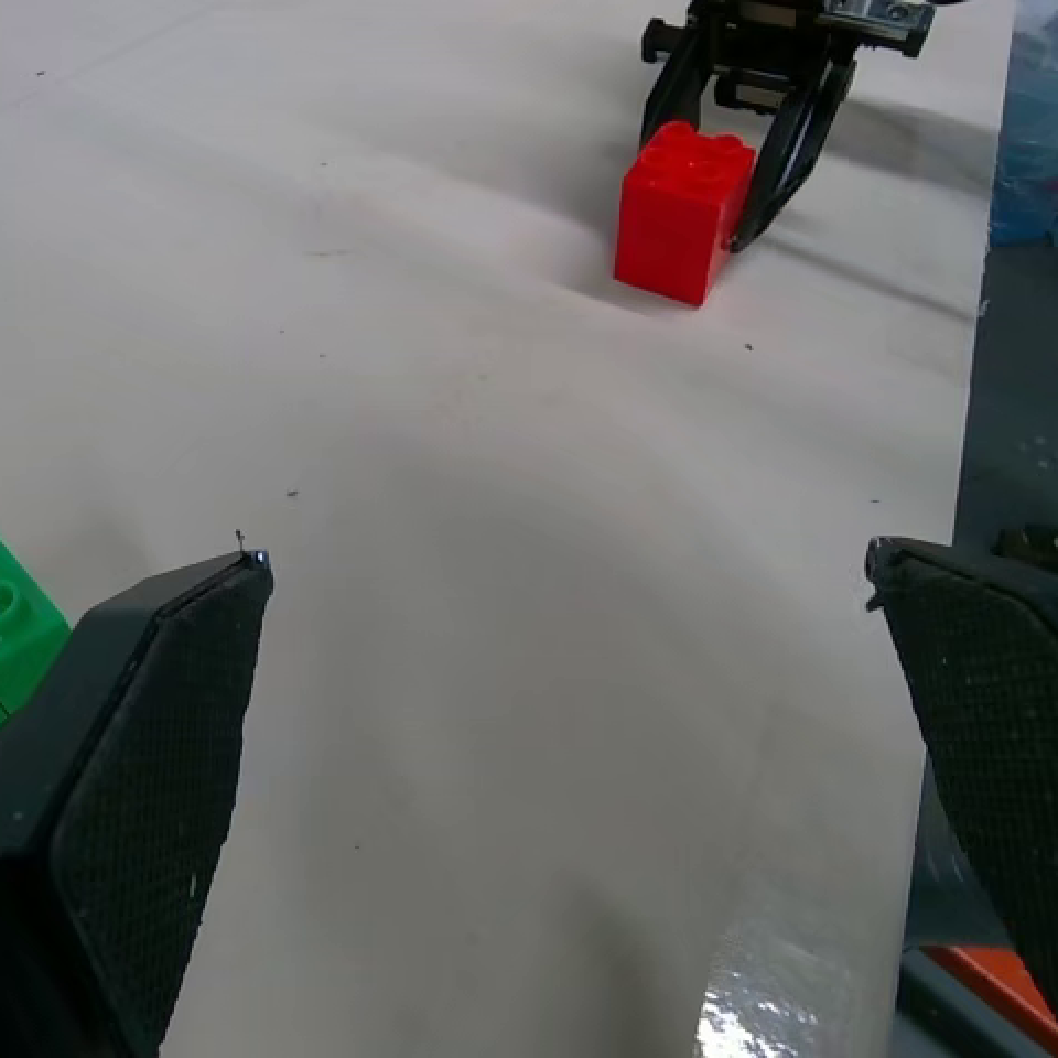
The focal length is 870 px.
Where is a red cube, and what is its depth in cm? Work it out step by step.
Position in the image: (688, 181)
Edge pixels: (652, 292), (702, 134)
Size in pixels = sqrt((702 - 652)**2 + (292 - 134)**2) = 166 px
Actual size ~ 4.9 cm
Depth = focal length * actual size / size in pixels = 870 * 4.9 / 166 = 25.7 cm
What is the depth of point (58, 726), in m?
0.064
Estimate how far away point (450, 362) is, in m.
0.254
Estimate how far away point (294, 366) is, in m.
0.250
